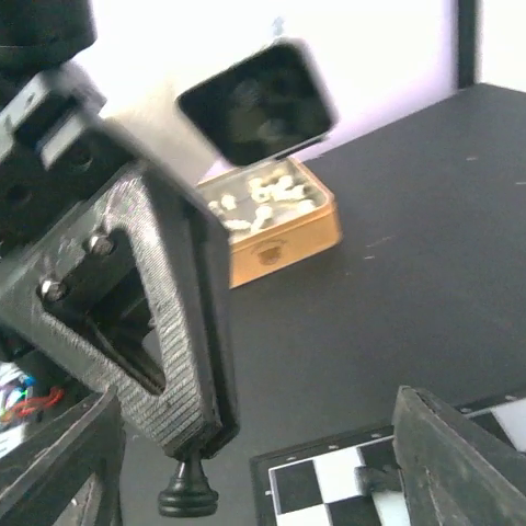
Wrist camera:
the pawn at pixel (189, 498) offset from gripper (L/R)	left by 0.7 inches
